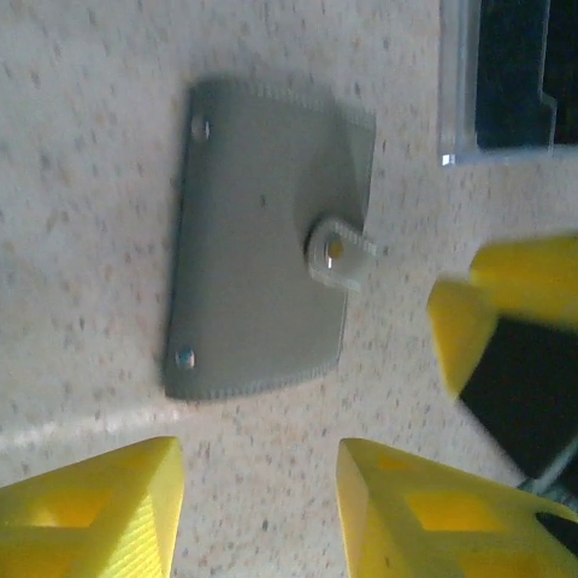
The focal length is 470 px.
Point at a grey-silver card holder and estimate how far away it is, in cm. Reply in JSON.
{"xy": [278, 161], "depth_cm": 15.6}
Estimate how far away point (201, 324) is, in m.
0.15
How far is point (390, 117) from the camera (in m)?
0.21
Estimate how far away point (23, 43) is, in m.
0.12
